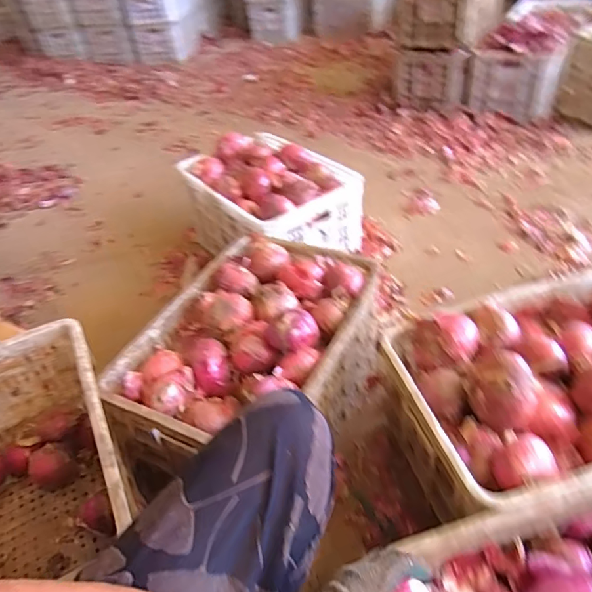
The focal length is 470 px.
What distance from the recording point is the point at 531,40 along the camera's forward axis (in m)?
1.971

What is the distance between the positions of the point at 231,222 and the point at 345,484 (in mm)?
754

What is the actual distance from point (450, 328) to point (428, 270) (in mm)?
622

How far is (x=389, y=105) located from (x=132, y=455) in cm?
198.1

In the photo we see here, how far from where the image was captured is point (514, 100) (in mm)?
2007

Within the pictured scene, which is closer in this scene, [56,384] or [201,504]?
[201,504]

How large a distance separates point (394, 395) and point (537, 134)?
5.368 feet

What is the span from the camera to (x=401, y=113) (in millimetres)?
2256

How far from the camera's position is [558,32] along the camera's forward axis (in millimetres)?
1954

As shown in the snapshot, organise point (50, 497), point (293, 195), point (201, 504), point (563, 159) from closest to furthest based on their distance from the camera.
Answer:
point (201, 504), point (50, 497), point (293, 195), point (563, 159)

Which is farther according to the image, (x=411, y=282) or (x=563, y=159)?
(x=563, y=159)

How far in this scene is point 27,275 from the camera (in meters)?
1.576

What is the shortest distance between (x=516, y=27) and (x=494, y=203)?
3.251ft

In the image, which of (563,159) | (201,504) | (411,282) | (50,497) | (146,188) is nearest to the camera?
(201,504)

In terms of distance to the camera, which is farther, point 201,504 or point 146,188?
point 146,188

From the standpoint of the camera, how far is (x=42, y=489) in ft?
3.182

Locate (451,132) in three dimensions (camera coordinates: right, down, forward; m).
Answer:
(0.677, -0.711, 2.050)

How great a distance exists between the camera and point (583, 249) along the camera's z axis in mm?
1402

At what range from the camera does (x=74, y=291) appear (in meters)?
1.512

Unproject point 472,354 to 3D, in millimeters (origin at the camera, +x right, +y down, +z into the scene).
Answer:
(298, 99, 793)

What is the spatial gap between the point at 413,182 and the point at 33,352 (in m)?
1.408

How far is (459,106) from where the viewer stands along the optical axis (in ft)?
7.114

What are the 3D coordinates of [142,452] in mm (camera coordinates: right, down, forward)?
(-307, 314, 943)
